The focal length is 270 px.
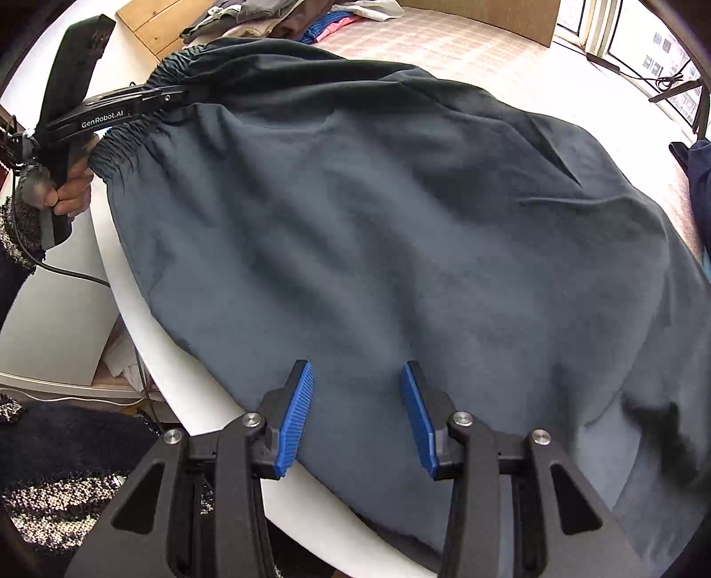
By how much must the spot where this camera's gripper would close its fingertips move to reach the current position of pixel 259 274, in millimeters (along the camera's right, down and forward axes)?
(-52, -49, 9)

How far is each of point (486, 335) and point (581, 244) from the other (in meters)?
0.09

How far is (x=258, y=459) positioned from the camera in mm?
64

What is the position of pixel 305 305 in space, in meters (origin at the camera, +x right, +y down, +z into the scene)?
(-0.024, 0.004, 0.131)

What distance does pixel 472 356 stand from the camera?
0.12 metres

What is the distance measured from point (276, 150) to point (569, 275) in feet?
0.62

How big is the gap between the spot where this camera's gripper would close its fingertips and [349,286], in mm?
42

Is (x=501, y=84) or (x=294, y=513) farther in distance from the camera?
(x=501, y=84)

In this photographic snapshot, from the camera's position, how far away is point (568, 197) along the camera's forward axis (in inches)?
4.89

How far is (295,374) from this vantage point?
105 mm

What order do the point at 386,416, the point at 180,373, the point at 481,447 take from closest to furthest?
1. the point at 481,447
2. the point at 386,416
3. the point at 180,373

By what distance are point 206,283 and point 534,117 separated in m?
0.25

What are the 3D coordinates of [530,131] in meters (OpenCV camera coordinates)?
(0.122, -0.117, 0.138)

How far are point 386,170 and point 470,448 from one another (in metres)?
0.14

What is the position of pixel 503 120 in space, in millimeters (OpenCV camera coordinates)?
(102, -123, 142)

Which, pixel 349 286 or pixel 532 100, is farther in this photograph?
pixel 532 100

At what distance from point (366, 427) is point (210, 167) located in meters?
0.19

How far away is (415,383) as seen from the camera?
0.323ft

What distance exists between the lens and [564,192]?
0.12m

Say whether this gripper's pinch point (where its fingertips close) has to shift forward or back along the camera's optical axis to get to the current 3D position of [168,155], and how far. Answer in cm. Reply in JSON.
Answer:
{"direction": "forward", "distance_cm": 3.9}

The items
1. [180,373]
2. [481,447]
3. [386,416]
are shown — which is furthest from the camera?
[180,373]

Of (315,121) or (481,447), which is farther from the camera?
(315,121)

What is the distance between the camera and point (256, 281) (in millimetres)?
138

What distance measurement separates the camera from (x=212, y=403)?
0.473 ft

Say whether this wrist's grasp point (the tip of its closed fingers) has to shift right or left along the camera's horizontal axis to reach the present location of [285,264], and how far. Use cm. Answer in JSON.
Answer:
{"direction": "left", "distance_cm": 3.6}

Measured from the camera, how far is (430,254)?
12.7 centimetres

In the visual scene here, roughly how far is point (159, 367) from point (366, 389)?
0.15 meters
